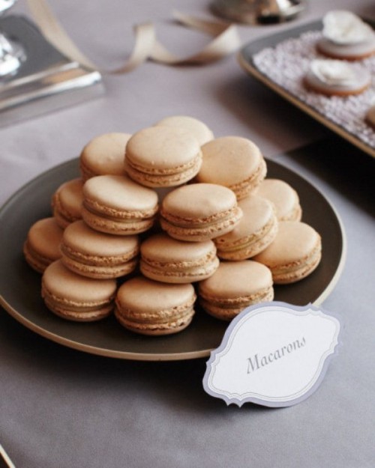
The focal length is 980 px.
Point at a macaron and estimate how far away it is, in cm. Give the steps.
Pixel: (199, 212)
Edges: (160, 216), (238, 207)
Size in pixels = √((238 - 160)² + (216 - 207)²) = 79 px
Real size ≈ 4.5 cm
Depth = focal length · real size / size in pixels = 980 · 4.5 / 79 = 55.8 cm
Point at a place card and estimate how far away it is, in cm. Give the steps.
Pixel: (272, 355)
Edges: (203, 386), (340, 323)
Size in pixels = √((340 - 203)² + (386 - 323)²) = 151 px
Real size ≈ 8.3 cm
Depth = focal length · real size / size in pixels = 980 · 8.3 / 151 = 53.9 cm
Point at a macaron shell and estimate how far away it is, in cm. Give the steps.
Pixel: (154, 306)
Edges: (116, 304), (193, 308)
Size in pixels = √((193 - 116)² + (308 - 304)²) = 77 px
Real size ≈ 4.3 cm
Depth = focal length · real size / size in pixels = 980 · 4.3 / 77 = 54.7 cm
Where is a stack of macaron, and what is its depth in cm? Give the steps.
Pixel: (168, 231)
Edges: (24, 248), (301, 213)
Size in pixels = √((301 - 24)² + (248 - 213)²) = 279 px
Real size ≈ 16.3 cm
Depth = focal length · real size / size in pixels = 980 · 16.3 / 279 = 57.3 cm
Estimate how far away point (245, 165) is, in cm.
59.0
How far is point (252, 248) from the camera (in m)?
0.578
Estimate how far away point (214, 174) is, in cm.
58.9
